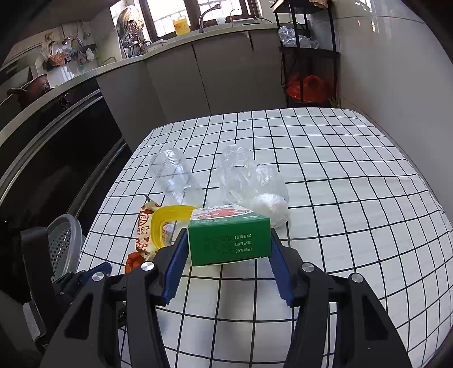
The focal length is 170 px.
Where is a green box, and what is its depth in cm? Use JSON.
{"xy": [230, 233], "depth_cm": 10.0}
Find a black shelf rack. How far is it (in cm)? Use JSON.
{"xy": [305, 53], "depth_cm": 49.7}
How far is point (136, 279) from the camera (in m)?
0.064
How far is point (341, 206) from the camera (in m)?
0.205
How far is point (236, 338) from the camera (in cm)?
12.9
